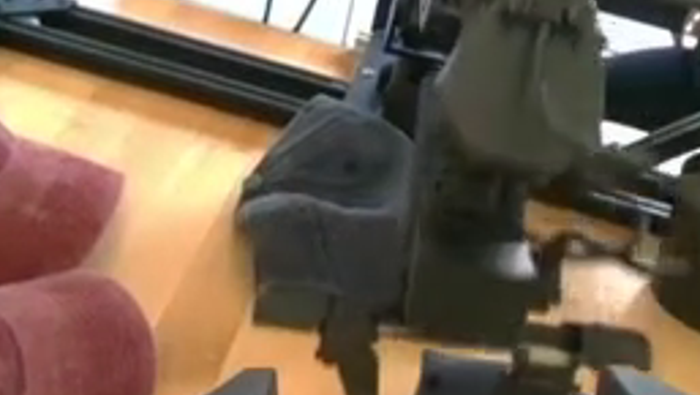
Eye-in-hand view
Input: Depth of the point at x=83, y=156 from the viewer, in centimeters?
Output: I'd estimate 61.3 centimeters.
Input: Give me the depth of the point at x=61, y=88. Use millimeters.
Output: The depth is 739 millimeters.
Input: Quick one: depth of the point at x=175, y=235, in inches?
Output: Depth: 24.3 inches.
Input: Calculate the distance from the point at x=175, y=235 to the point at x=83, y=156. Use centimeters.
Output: Just about 8.3 centimeters.
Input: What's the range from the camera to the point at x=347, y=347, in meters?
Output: I'd say 0.403 meters.
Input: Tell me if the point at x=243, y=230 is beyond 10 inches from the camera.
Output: yes
